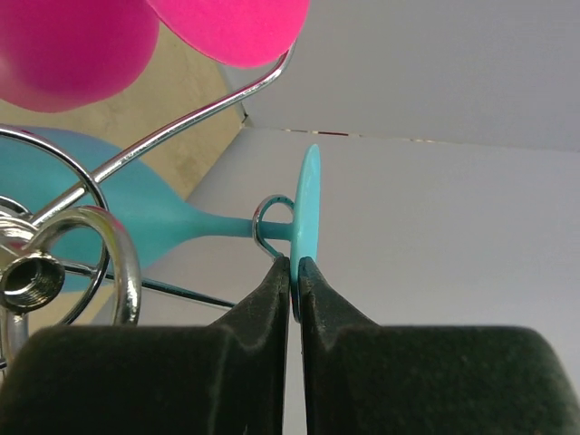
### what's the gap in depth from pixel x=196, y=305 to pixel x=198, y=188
Around 12.9 centimetres

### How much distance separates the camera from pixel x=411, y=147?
Around 55.2 centimetres

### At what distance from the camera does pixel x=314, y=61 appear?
Around 52.0 centimetres

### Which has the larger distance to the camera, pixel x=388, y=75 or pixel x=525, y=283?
Pixel x=388, y=75

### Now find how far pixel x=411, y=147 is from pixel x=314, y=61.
Around 19.7 centimetres

